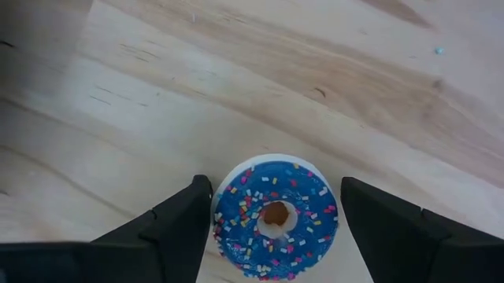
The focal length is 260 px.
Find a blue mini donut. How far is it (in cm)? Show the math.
Position in the image: (272, 259)
Edge pixels: (213, 220), (337, 220)
Apparent size = 337 - 213 = 124 px
Actual size ≈ 4.2 cm
Depth = focal length * actual size / apparent size = 260 * 4.2 / 124 = 8.8 cm
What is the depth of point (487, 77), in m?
0.103
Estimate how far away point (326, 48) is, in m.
0.099
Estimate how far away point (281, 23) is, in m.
0.097
